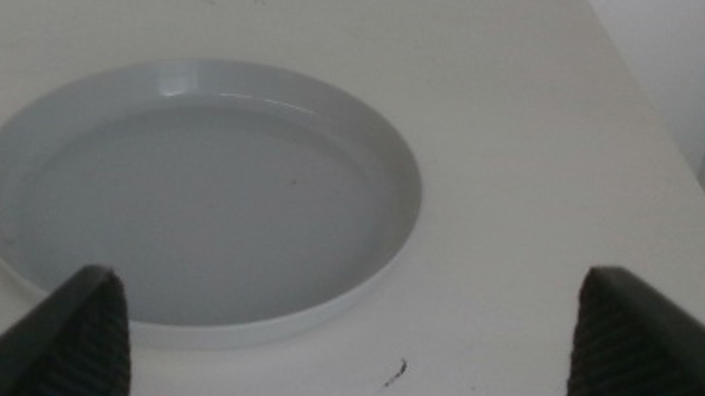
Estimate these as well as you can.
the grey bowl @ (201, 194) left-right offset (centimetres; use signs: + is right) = -5.8
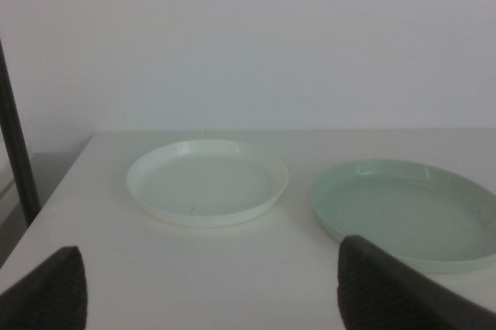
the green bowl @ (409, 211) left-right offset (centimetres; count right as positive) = +22.2
